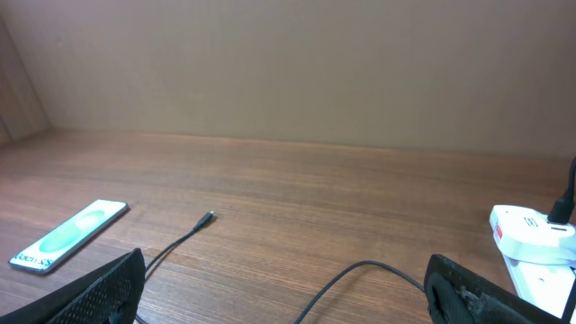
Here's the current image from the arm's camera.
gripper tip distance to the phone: 43.8 cm.
